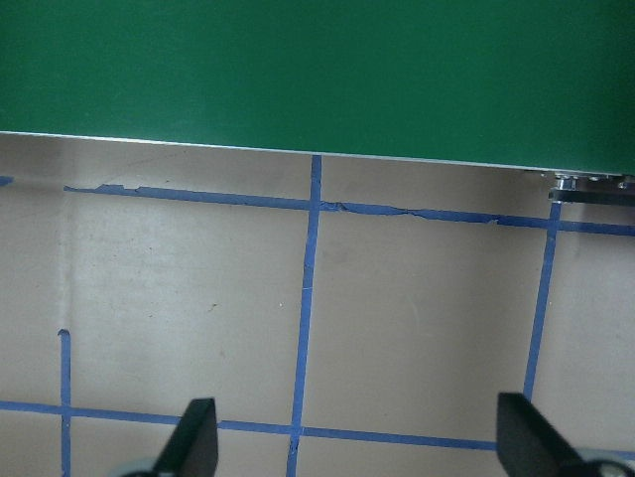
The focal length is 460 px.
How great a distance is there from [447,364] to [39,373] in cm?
42.9

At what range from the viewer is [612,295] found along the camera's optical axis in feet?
1.533

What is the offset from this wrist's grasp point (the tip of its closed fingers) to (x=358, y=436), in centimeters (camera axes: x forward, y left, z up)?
(33.0, -3.0, -15.3)

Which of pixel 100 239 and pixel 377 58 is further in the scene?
pixel 100 239

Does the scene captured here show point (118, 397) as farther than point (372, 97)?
Yes

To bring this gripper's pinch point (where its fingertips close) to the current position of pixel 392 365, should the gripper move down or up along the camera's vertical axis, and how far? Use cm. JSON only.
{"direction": "down", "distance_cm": 7.4}

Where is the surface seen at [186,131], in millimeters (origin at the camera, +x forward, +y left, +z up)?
(380, 110, 88)

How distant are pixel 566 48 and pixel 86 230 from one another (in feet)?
1.530

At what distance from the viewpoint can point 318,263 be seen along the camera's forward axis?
46.6cm

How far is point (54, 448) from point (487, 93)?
22.02 inches

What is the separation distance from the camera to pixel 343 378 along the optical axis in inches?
18.96

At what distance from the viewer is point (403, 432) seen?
48.9 cm

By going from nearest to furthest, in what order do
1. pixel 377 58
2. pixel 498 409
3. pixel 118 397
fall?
pixel 498 409 < pixel 377 58 < pixel 118 397

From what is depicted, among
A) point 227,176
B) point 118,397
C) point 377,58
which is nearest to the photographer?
point 377,58

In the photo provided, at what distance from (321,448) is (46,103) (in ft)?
1.381

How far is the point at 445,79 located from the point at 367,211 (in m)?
0.143

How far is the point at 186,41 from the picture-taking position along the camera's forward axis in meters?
0.373

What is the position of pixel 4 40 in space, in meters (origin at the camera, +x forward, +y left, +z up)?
(0.375, 0.258, 0.163)

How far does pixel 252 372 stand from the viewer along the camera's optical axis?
1.582 feet

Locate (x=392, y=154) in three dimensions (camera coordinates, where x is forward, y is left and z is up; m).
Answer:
(0.378, -0.060, 0.069)

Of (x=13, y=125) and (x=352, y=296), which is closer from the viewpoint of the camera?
(x=13, y=125)

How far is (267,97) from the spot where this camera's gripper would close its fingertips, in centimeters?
28.2

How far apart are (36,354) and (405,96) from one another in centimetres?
45.0

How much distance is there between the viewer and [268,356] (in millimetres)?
480

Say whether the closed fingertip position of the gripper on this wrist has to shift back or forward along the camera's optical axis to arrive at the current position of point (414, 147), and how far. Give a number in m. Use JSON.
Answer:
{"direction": "forward", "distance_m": 0.218}

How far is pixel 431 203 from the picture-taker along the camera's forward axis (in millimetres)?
457

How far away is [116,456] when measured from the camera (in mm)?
496
